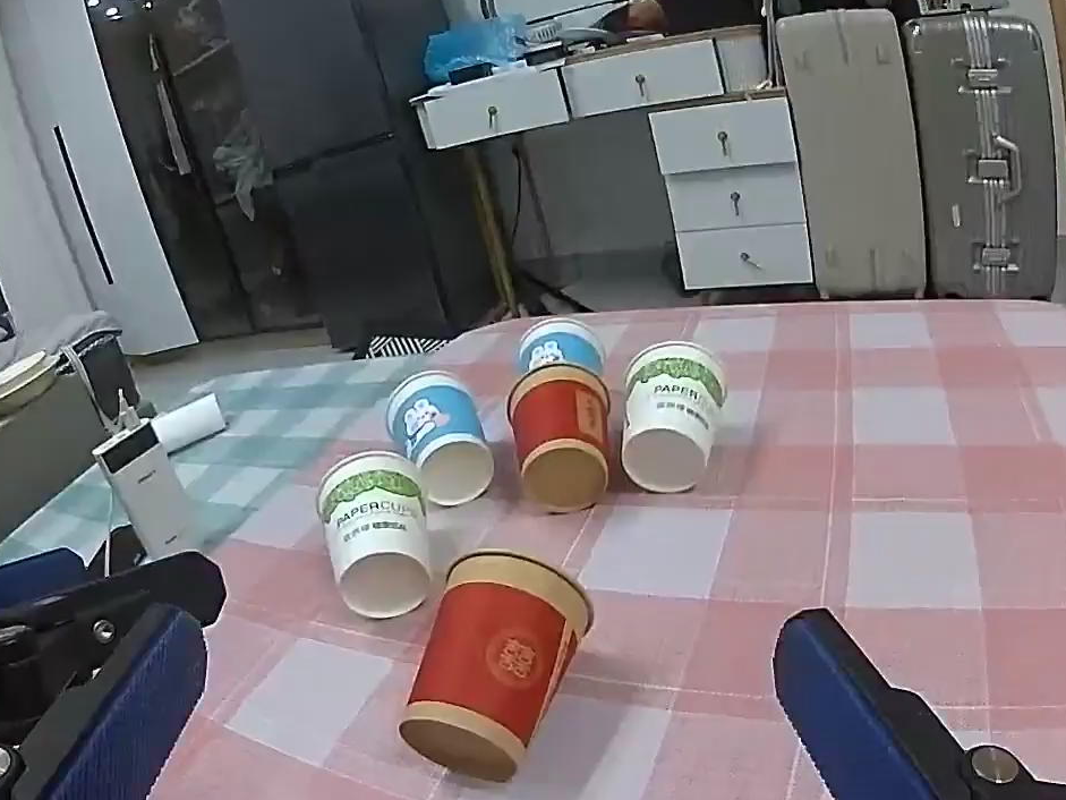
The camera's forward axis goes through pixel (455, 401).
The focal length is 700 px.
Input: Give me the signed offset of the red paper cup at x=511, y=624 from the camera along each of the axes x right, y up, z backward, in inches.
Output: (0.3, -2.9, -9.9)
